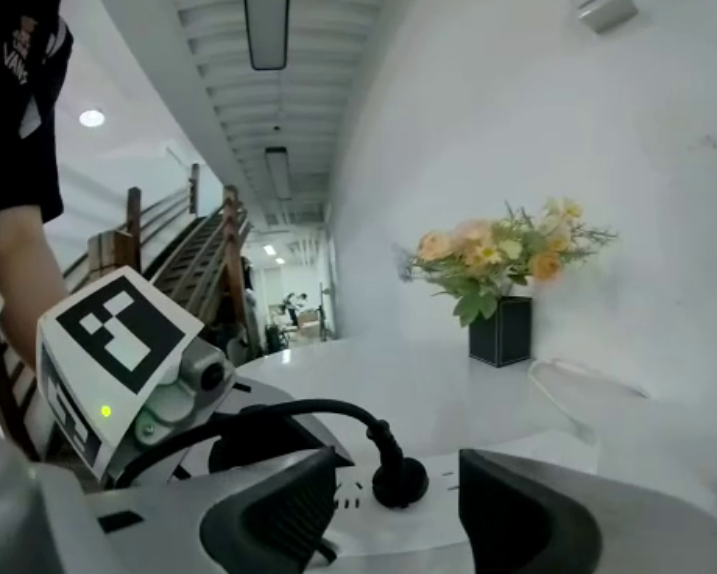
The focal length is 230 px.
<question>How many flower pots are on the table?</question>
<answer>Just one.</answer>
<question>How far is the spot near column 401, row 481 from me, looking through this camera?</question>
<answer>Around 10.1 cm.</answer>
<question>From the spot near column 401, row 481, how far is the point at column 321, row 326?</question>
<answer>Around 335.9 cm.</answer>
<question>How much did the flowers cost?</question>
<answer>Can't tell from the photo.</answer>
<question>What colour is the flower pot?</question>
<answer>The flower pot is black.</answer>
